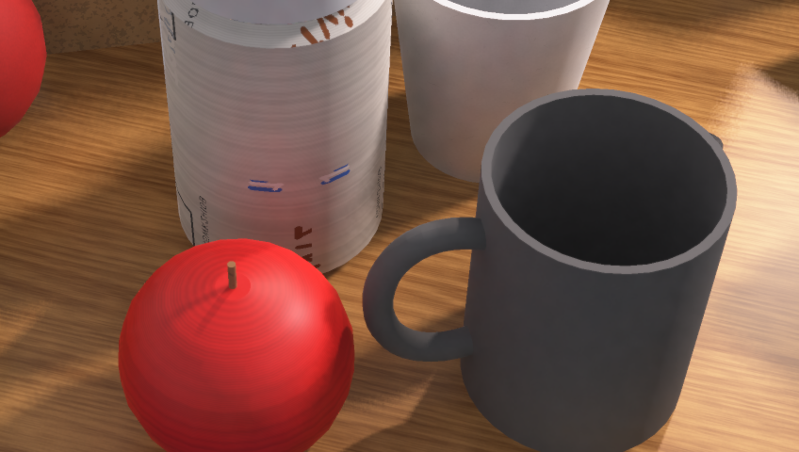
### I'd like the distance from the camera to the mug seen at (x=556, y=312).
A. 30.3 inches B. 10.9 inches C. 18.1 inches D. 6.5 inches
C

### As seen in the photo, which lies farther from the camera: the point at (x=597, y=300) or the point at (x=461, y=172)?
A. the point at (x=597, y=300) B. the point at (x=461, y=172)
B

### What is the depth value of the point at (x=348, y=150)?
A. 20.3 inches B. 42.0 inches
A

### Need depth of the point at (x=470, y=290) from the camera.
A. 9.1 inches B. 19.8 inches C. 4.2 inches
B

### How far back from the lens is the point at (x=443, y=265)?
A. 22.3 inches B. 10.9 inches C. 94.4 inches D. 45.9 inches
A

